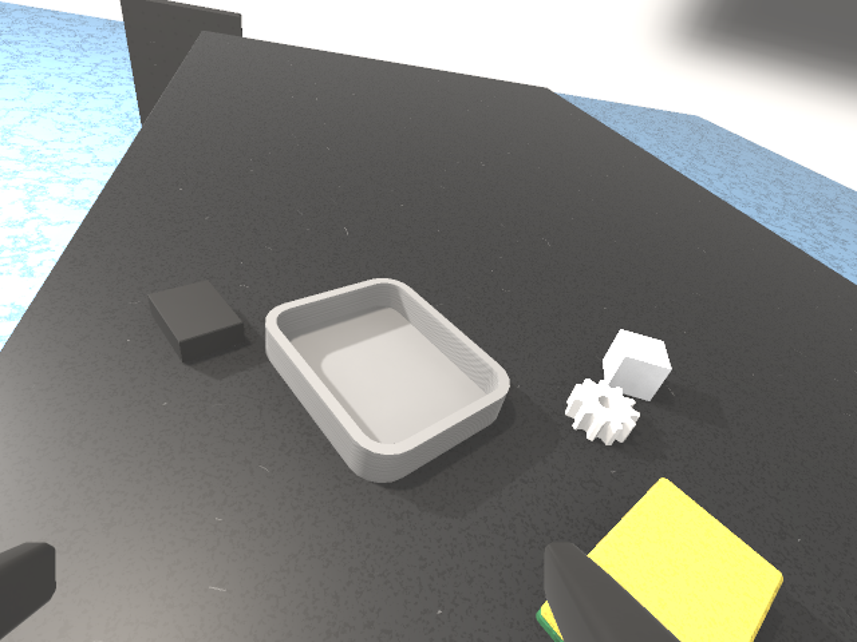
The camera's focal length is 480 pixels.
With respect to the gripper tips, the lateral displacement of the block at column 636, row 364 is 19.2 cm to the right.
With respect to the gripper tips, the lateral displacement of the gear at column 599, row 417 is 14.9 cm to the right.
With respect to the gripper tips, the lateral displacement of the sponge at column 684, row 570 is 15.7 cm to the right.
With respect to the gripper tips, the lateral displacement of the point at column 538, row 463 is 10.1 cm to the right.
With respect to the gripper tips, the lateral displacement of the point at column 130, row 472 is 14.0 cm to the left.
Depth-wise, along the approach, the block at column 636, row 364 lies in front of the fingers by 28.4 cm.
